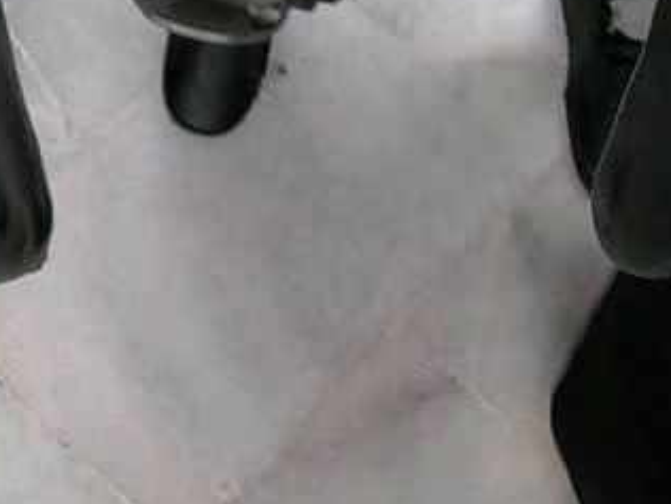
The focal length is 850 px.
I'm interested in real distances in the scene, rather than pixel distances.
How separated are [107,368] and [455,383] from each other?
0.267 metres

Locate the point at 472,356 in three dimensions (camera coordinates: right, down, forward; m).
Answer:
(0.108, 0.082, 0.653)

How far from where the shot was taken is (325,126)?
624 mm

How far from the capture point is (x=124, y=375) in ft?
2.007

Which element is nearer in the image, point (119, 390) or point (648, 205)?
point (648, 205)

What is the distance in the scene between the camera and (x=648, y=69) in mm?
98

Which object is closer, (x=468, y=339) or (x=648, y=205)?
(x=648, y=205)

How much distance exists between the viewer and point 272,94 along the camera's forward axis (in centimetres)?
61.7

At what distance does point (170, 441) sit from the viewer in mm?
622

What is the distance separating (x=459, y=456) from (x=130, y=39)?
15.70 inches

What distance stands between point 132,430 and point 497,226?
0.317 metres

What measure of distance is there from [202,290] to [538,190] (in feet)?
0.874

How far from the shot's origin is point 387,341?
2.101 feet

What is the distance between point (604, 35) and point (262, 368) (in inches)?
13.61

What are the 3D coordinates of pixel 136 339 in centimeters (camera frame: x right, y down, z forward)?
(-14.5, 6.5, 61.2)

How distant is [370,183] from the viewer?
63.0 centimetres

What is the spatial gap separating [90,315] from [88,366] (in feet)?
0.125

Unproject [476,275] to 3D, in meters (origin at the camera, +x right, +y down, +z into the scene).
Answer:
(0.110, 0.019, 0.649)

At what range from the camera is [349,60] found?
2.049ft

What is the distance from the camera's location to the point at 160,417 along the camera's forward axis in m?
0.617
